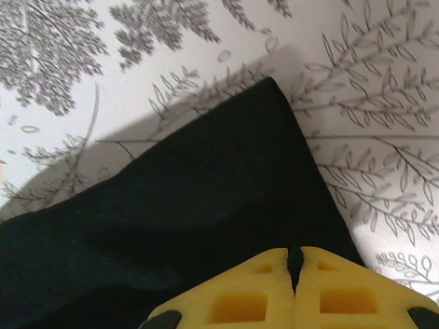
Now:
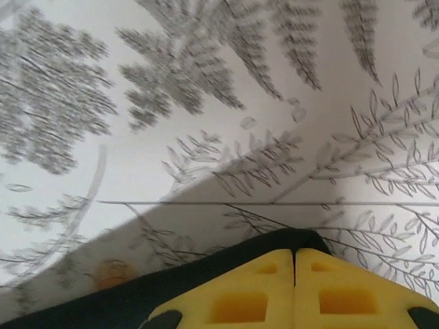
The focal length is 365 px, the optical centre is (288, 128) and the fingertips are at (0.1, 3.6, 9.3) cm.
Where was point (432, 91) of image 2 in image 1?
[406, 11]
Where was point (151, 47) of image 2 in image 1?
out of view
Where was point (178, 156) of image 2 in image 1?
[162, 93]
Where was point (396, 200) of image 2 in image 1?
[373, 133]
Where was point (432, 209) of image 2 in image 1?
[412, 142]
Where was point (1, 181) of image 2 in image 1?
[16, 123]
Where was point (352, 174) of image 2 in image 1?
[327, 105]
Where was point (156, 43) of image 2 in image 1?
out of view
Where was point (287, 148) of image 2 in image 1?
[261, 80]
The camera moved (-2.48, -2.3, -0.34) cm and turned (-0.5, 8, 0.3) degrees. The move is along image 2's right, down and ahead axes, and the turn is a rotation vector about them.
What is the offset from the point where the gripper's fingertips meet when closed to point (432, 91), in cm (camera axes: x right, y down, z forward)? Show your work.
Same point in image 1: (406, 11)
Lens distortion: small
With the camera's turn undone = (406, 11) rotated by (0.5, -8, -0.3) degrees = (351, 11)
Disparity in x = 351 - 432 = -81 px
Pixels from centre = 351 - 288 = 63 px
Depth = (focal length · move right - pixels from centre · move ahead) / disparity = (365 · (-2.48) - 63 · (-0.34)) / (-81) = (-905.2 - (-21.42)) / (-81) = -883.78 / (-81) = 10.9 cm
Right of the camera = (x - centre x) · depth / focal length = (432 - 288) · 10.9 / 365 = 4.3 cm
Down from the camera = (y - centre y) · depth / focal length = (91 - 128) · 10.9 / 365 = -1.1 cm
From the fingertips = (right, down, depth) - fingertips = (4.3, -1.1, 10.9) - (0.1, 3.6, 9.3) = (4.2, -4.7, 1.6) cm
Between the fingers? no
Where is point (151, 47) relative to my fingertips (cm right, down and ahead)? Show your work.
Same point in image 1: out of view, so can't triangulate
Estimated depth ≈ 11.8 cm
Right of the camera = (x - centre x) · depth / focal length = (151 - 288) · 11.8 / 365 = -4.4 cm
Down from the camera = (y - centre y) · depth / focal length = (47 - 128) · 11.8 / 365 = -2.6 cm
From the fingertips = (right, down, depth) - fingertips = (-4.4, -2.6, 11.8) - (0.1, 3.6, 9.3) = (-4.5, -6.2, 2.5) cm
Between the fingers? no
